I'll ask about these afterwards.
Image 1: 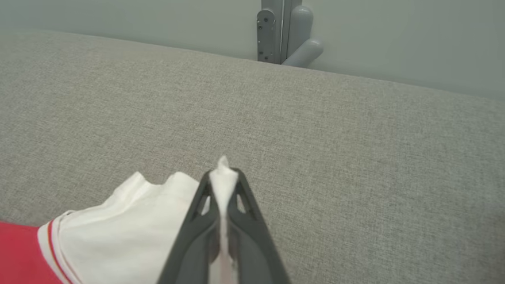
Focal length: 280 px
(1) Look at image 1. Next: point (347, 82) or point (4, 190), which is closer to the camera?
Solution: point (4, 190)
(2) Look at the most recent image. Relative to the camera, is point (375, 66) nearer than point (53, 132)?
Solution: nope
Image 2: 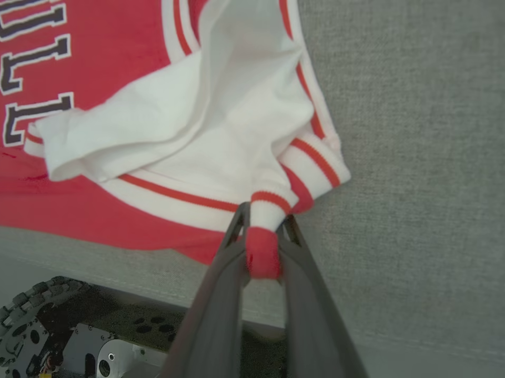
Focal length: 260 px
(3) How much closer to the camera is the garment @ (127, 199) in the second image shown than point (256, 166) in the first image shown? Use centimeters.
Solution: 9.5 cm
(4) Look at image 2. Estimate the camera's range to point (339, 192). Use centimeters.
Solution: 10.8 cm
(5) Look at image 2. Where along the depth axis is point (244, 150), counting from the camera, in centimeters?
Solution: 10.5 cm
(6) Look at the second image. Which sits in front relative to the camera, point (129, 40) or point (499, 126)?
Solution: point (499, 126)
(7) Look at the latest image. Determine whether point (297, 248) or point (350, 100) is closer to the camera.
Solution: point (297, 248)
